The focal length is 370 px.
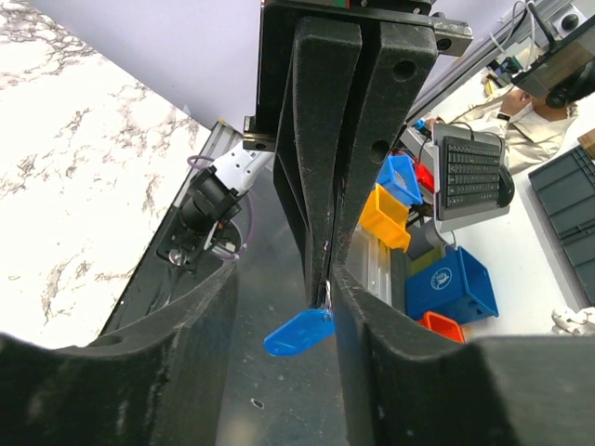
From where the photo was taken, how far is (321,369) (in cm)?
69.8

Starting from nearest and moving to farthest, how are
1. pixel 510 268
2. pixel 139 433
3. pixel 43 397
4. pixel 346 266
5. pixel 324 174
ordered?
1. pixel 43 397
2. pixel 139 433
3. pixel 324 174
4. pixel 346 266
5. pixel 510 268

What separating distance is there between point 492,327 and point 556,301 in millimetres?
395

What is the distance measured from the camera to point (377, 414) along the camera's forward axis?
0.219 feet

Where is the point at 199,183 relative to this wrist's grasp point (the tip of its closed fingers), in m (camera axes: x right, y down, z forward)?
(-0.149, -0.087, 0.414)

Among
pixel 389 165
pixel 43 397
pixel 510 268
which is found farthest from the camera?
pixel 510 268

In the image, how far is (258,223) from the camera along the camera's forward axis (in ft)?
2.58

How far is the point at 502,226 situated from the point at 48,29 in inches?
106.85

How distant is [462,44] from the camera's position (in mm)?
136

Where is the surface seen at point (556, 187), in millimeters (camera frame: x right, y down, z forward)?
(1646, -258, 2312)

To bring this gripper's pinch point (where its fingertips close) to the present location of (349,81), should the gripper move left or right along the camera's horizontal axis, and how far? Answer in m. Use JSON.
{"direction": "right", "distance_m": 0.024}

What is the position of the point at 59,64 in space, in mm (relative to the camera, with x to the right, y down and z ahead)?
(-438, -296, 654)

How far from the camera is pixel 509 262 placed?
94.06 inches

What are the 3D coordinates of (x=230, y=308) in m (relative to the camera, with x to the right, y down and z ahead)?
(-0.026, 0.030, 0.135)

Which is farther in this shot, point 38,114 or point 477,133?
point 477,133

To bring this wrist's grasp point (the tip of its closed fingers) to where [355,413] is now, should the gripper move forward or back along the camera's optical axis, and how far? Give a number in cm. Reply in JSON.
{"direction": "back", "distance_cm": 5.6}

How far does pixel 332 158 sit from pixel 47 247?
504 millimetres

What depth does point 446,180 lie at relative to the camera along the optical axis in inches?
24.74

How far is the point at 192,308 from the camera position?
0.10 metres

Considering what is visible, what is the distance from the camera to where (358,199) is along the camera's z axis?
156 millimetres

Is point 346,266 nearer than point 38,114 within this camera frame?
No

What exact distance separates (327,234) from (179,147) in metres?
0.66

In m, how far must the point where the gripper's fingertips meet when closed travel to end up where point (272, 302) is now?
0.57

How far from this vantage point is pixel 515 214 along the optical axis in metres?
2.53

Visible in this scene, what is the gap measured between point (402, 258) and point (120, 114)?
2391mm

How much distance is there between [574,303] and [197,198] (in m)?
2.18

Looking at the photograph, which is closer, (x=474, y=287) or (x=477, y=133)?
(x=477, y=133)
